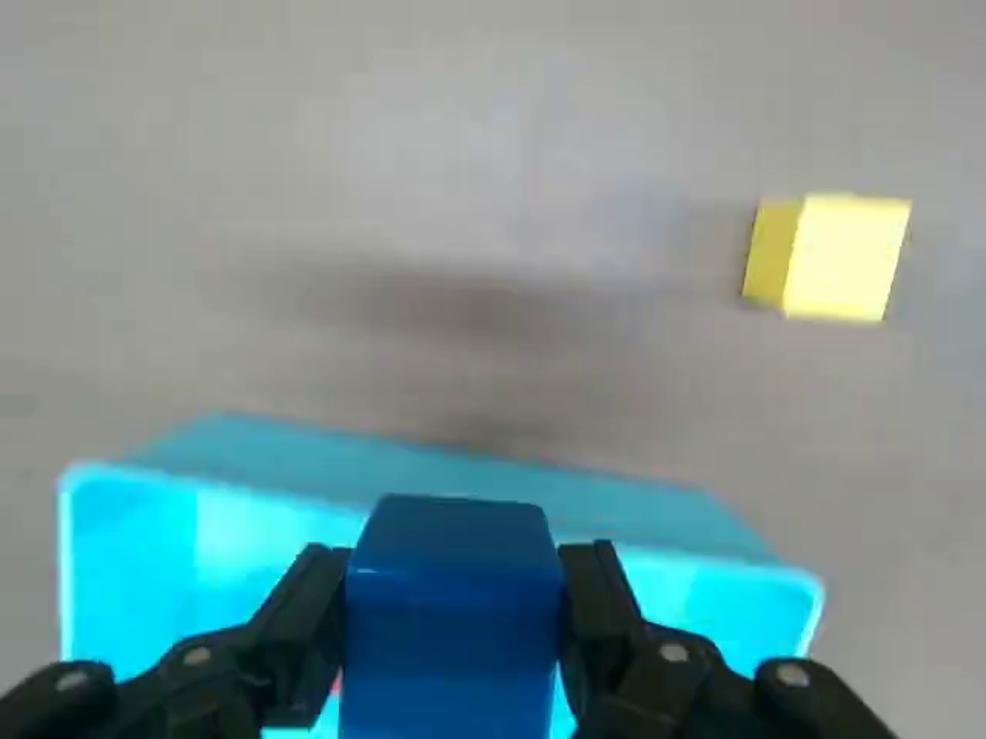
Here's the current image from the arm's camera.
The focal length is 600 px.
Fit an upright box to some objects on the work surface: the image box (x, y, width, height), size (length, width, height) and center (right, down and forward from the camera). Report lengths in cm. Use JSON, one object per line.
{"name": "yellow cube", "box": [743, 194, 168, 128], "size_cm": [5.9, 5.2, 4.9], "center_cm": [15.7, -5.9, 29.0]}

